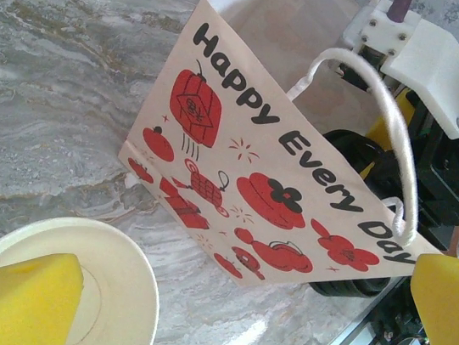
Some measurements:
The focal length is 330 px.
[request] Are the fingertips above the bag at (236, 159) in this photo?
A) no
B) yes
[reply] A) no
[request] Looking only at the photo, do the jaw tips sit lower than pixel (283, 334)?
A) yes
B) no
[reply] B) no
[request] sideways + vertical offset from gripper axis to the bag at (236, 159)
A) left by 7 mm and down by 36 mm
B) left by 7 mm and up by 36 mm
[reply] A) left by 7 mm and down by 36 mm
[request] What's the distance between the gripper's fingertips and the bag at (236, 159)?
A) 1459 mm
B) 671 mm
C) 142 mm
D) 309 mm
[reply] C) 142 mm
